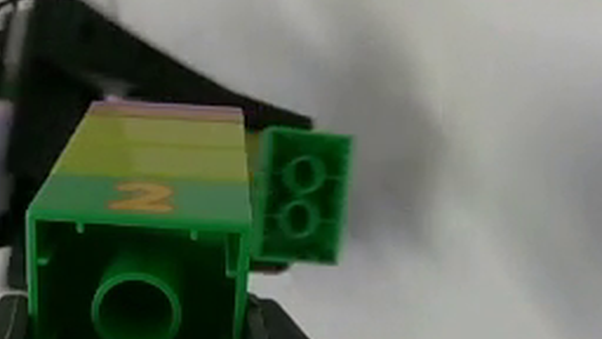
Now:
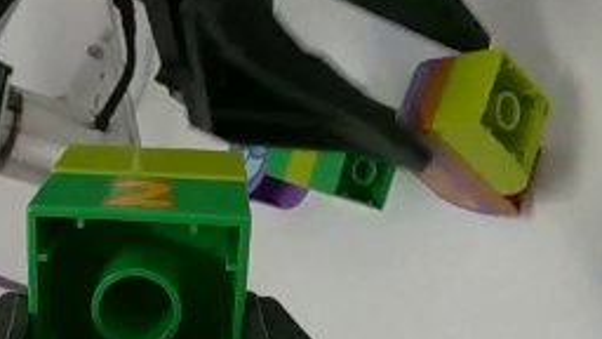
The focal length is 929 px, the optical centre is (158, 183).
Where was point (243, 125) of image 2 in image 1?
hidden
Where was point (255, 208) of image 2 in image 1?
hidden
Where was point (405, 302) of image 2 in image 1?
[374, 280]
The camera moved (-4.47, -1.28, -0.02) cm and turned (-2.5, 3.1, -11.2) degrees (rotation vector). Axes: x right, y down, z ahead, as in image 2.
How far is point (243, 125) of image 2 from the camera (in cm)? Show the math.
Same point in image 1: hidden, so can't triangulate
Depth ≈ 33.3 cm
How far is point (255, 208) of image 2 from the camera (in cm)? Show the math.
Same point in image 1: hidden, so can't triangulate
Depth ≈ 52.1 cm
